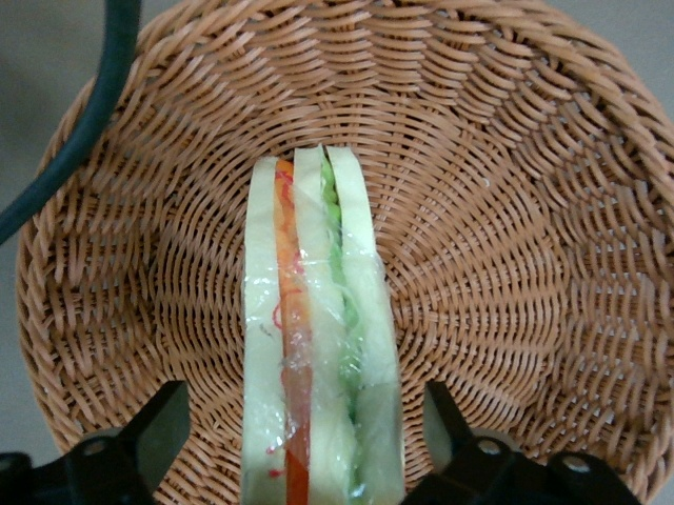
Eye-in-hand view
(1) Give the fingertip-relative position of the sandwich at (317, 359), gripper frame.
A. 5mm right, then 26mm down, then 32mm back
B. 5mm right, then 26mm up, then 32mm back
Solution: B
